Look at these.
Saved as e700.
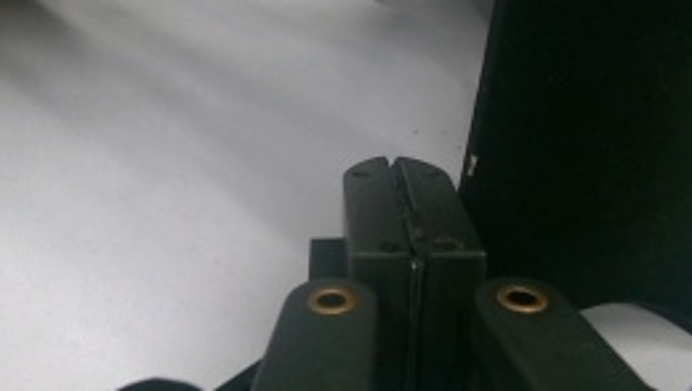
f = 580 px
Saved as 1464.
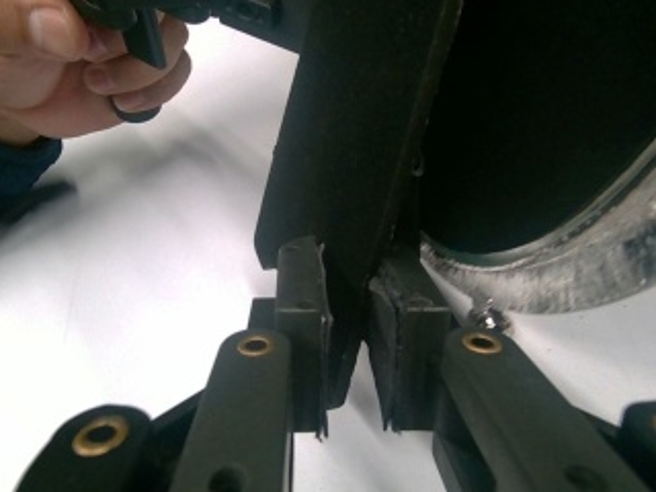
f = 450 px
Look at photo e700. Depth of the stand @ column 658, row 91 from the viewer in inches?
around 4.2 inches
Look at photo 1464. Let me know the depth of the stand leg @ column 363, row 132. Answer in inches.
around 3.6 inches
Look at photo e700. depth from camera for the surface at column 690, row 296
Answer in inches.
around 4.5 inches
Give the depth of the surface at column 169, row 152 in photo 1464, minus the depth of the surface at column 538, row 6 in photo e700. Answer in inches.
6.0 inches
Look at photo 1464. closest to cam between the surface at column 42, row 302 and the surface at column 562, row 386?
the surface at column 562, row 386
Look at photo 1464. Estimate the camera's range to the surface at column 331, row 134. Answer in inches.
around 3.8 inches
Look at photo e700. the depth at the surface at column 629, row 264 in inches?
around 3.8 inches
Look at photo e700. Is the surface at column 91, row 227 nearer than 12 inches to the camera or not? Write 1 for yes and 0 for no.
1
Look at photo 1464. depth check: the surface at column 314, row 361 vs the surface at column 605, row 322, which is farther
the surface at column 605, row 322
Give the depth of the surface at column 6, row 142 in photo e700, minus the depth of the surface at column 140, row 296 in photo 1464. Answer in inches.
-1.5 inches
